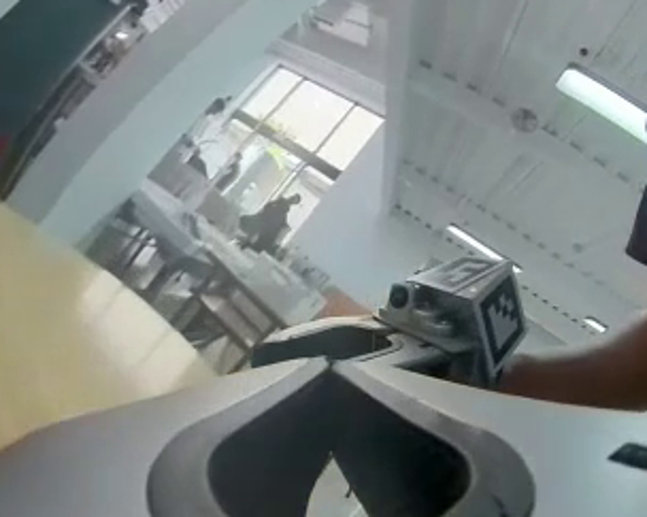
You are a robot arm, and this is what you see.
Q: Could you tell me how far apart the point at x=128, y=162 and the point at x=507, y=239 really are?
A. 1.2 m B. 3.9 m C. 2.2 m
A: B
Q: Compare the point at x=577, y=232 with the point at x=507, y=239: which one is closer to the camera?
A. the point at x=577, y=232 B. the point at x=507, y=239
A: A
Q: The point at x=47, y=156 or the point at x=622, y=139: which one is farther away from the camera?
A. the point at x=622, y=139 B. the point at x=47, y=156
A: A
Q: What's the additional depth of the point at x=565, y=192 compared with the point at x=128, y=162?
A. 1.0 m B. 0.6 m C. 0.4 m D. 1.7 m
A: D
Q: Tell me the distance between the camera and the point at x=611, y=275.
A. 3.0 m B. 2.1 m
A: A
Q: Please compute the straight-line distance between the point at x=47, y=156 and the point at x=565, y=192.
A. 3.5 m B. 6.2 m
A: A
